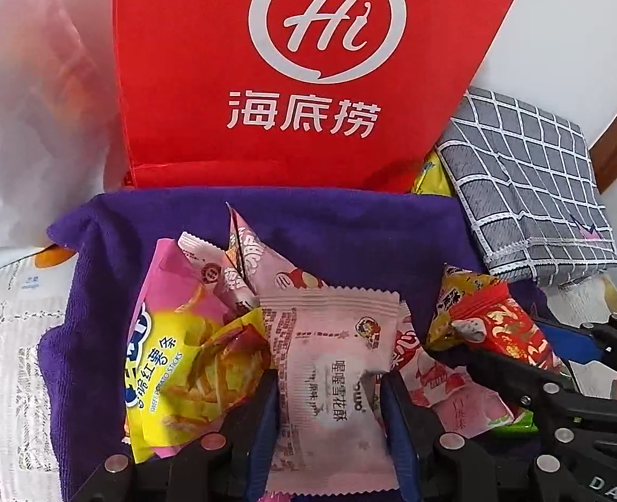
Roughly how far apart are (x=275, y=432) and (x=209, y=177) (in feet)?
0.57

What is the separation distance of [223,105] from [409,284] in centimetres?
17.7

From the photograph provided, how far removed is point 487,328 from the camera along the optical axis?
0.14 metres

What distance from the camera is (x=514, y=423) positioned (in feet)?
0.52

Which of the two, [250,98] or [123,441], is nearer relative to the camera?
[123,441]

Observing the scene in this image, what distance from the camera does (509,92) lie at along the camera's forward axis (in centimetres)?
32.7

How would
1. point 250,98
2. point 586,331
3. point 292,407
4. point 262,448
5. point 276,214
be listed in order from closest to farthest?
point 262,448 → point 292,407 → point 586,331 → point 250,98 → point 276,214

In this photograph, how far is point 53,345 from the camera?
0.13 metres

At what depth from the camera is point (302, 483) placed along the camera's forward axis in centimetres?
8.4

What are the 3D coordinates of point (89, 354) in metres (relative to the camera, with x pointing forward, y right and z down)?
(0.138, -0.115, 0.049)

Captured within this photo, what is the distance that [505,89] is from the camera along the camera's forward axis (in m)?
0.32

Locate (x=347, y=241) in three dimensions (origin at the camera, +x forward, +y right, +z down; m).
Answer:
(0.245, 0.029, -0.007)

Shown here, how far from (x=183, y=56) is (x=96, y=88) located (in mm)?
89

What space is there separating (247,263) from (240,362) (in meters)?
0.05

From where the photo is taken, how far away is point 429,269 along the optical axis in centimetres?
24.7

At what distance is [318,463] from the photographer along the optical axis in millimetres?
86

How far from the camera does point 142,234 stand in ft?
0.66

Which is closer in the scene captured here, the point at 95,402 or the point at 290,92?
the point at 95,402

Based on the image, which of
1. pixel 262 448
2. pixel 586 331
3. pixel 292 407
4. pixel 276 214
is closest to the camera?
pixel 262 448

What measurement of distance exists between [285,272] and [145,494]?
110mm

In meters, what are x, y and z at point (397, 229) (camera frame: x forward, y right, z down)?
(0.256, 0.070, -0.018)

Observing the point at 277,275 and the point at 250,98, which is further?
the point at 250,98

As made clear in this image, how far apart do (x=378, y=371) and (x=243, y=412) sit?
4.7 cm
